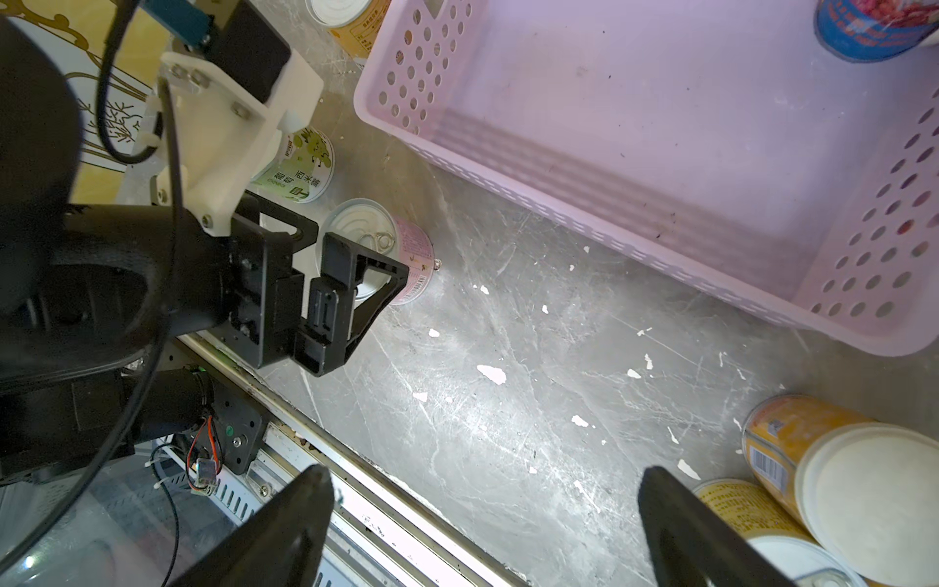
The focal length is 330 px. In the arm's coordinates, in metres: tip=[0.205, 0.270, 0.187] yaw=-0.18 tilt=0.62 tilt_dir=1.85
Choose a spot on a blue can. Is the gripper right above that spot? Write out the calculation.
Blue can: at (865, 31)
Where the gripper would land: (546, 381)
Gap right in the picture: about 0.198 m
Gap up in the picture: about 0.213 m
Picture right, in the arm's axes = (cos(yaw), sin(yaw)) = (cos(-0.18), sin(-0.18)) = (0.984, -0.179)
Picture up, in the arm's axes = (-sin(yaw), cos(yaw)) = (0.179, 0.984)
Move = gap right * picture right + gap up * picture up = 0.198 * (0.984, -0.179) + 0.213 * (0.179, 0.984) = (0.233, 0.174) m
Goal = tip + move = (0.205, 0.270) + (0.233, 0.174) = (0.438, 0.444) m
Distance to move = sqrt(0.233^2 + 0.174^2) = 0.291 m
Lined up (within 0.02 m)? 0.291 >= 0.02, so no
